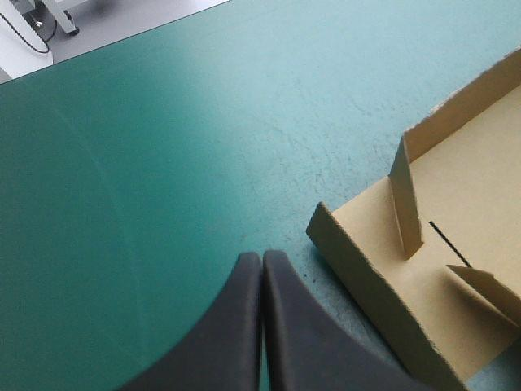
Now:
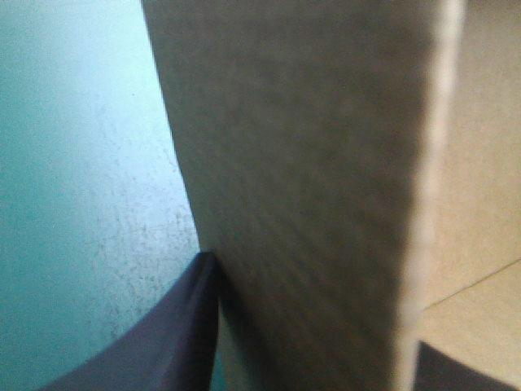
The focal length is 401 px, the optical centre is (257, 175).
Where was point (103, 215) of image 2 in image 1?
[324, 154]
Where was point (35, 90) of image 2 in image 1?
[258, 77]
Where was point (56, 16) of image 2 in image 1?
[263, 26]
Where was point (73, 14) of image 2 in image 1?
[275, 22]
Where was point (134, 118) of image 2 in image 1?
[333, 83]
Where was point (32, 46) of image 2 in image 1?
[251, 49]
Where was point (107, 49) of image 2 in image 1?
[304, 39]
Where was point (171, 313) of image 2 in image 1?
on the gripper
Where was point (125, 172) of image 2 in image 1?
[334, 122]
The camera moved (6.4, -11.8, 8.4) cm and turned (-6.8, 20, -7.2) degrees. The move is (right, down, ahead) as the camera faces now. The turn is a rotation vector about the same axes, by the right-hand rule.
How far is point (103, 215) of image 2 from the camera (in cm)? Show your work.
Match in image 1: (324, 154)
Lens distortion: small
Corrected for the turn = (324, 154) rotated by (6.8, -20, 7.2) degrees = (188, 105)
Shift in y = 105 - 215 = -110 px
Pixels from centre = 105 - 175 = -70 px
Depth = (focal length * move down - pixels from centre * move ahead) / shift = (401 * (-11.8) - (-70) * 8.4) / (-110) = (-4731.8 - (-588)) / (-110) = -4143.8 / (-110) = 37.7 cm
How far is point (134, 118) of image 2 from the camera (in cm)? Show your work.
Match in image 1: (333, 83)
Lens distortion: small
Corrected for the turn = (333, 83) rotated by (6.8, -20, 7.2) degrees = (206, 34)
Shift in y = 34 - 118 = -84 px
Pixels from centre = 34 - 175 = -141 px
Depth = (focal length * move down - pixels from centre * move ahead) / shift = (401 * (-11.8) - (-141) * 8.4) / (-84) = (-4731.8 - (-1184.4)) / (-84) = -3547.4 / (-84) = 42.2 cm
